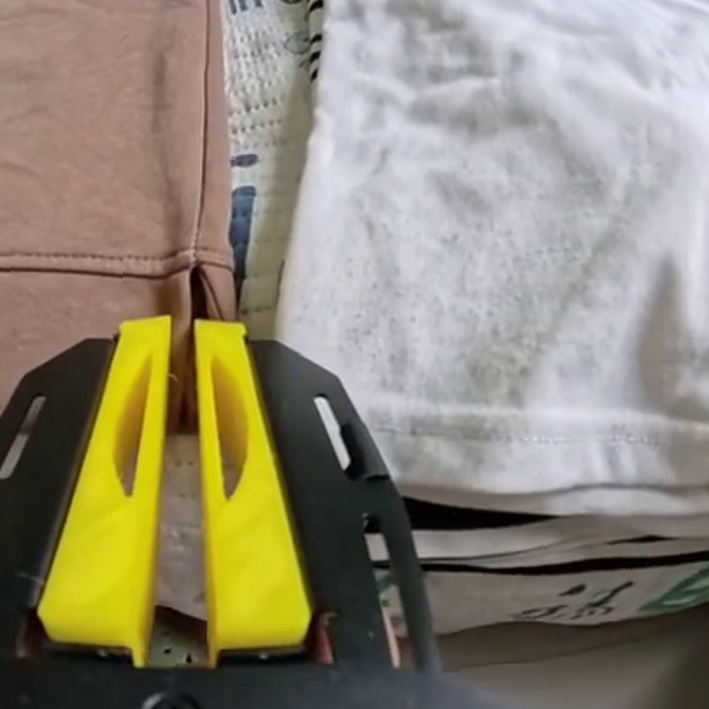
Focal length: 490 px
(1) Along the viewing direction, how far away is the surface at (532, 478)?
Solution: About 13.9 centimetres
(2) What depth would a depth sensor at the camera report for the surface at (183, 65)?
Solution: About 23.1 centimetres
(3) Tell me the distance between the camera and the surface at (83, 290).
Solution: About 15.9 centimetres
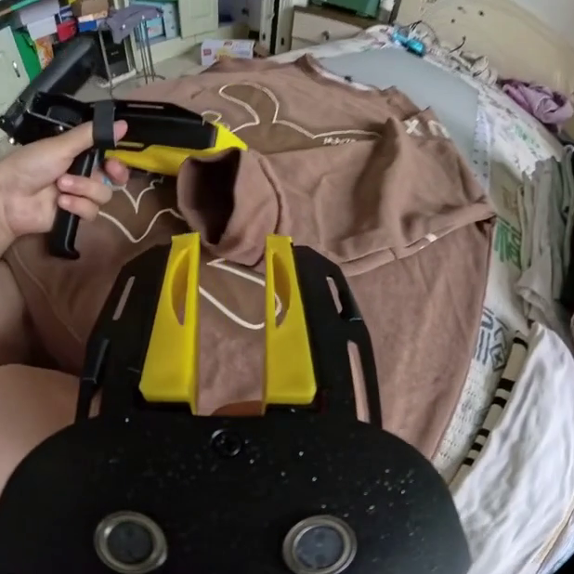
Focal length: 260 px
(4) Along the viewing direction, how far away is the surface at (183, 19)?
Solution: About 131.2 centimetres
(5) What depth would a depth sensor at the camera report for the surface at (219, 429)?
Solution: About 5.1 centimetres
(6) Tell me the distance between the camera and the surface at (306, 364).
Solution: About 7.2 centimetres
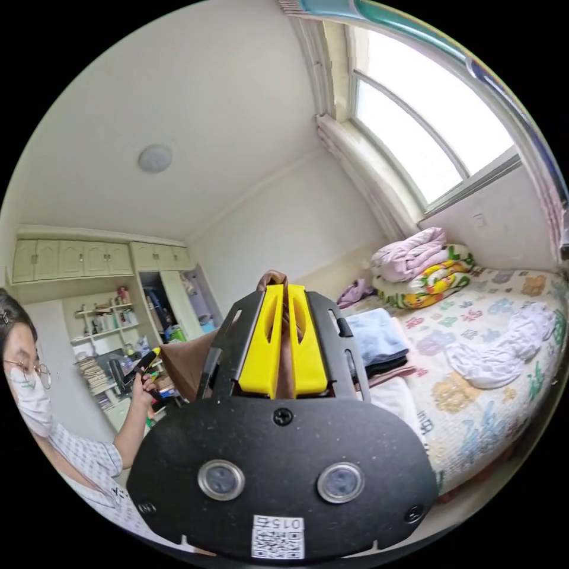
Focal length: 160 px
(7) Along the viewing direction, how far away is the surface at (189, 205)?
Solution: About 245.6 centimetres
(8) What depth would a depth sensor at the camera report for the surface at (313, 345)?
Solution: About 7.3 centimetres
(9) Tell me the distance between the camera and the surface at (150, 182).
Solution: About 156.6 centimetres
